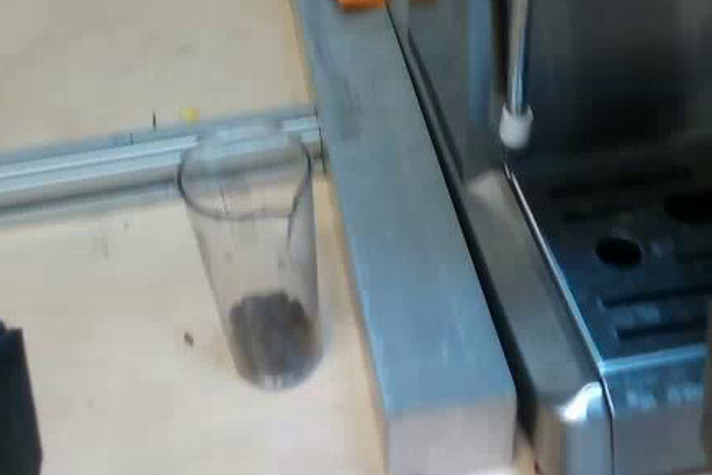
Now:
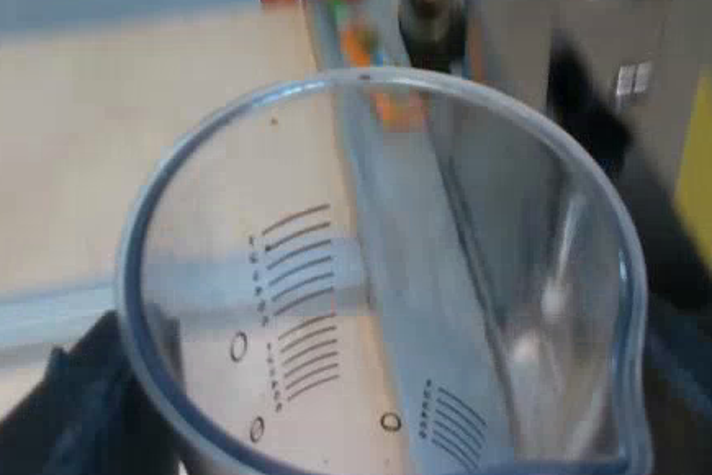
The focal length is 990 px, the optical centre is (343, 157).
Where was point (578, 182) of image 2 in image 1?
moved
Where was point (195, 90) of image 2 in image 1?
[167, 3]
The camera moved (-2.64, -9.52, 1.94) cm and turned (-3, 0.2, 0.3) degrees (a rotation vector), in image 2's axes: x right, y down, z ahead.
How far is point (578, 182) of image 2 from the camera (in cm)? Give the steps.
In image 1: it moved, so can't triangulate
Depth by eye: about 11.8 cm
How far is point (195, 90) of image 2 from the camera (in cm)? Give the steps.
In image 1: (167, 3)
Lens distortion: small
Corrected for the turn = (167, 3) rotated by (3, -0.2, -0.3) degrees = (161, -50)
Parallax in y = -50 - 90 = -140 px
Pixels from centre = -50 - 157 = -207 px
Depth = (focal length * move down - pixels from centre * move ahead) / parallax = (990 * (-9.52) - (-207) * 1.94) / (-140) = (-9424.8 - (-401.58)) / (-140) = -9023.22 / (-140) = 64.5 cm
